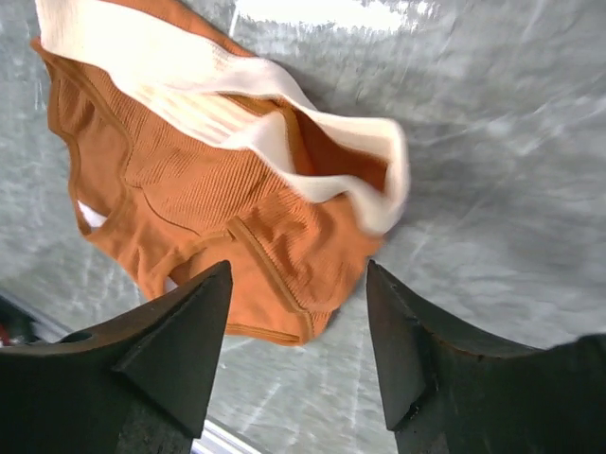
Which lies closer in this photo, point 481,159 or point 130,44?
point 481,159

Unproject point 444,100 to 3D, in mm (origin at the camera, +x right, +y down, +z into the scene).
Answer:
(57, -53, 157)

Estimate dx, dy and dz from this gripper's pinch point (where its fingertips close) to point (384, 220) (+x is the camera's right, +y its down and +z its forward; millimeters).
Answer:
(39, -20, 19)

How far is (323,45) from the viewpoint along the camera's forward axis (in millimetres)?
173

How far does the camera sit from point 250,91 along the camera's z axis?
0.175 metres

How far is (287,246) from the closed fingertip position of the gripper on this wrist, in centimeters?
5.7

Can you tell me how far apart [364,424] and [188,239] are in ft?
0.570

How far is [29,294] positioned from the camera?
444 millimetres

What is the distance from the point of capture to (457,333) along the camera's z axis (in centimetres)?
7.8

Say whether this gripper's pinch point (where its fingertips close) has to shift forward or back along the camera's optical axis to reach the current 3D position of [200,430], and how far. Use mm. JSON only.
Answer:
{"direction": "back", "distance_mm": 41}

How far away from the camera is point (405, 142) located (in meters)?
0.171

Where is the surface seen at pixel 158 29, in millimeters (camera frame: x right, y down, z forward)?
(-81, -104, 196)

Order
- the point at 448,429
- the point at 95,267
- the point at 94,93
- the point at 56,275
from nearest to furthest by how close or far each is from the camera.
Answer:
the point at 448,429
the point at 94,93
the point at 95,267
the point at 56,275

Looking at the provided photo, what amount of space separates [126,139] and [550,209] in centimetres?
25.1

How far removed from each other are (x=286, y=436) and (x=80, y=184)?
258 mm

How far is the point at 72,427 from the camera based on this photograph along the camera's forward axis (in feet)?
0.187

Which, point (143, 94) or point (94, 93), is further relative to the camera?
point (94, 93)

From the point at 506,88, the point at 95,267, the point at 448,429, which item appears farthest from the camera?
the point at 95,267

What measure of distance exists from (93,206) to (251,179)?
0.155 metres

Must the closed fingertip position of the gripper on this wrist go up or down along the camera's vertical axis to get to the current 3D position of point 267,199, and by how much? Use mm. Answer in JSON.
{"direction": "up", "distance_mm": 33}

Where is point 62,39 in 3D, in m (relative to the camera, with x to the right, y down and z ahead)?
(-0.150, -0.112, 0.222)

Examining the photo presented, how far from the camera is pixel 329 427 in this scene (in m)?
0.268

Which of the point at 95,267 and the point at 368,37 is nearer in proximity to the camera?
the point at 368,37

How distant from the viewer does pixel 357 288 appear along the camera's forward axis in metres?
0.213

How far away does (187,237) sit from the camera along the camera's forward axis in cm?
25.8

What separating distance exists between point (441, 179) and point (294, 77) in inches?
3.45

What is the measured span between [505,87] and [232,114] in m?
0.121
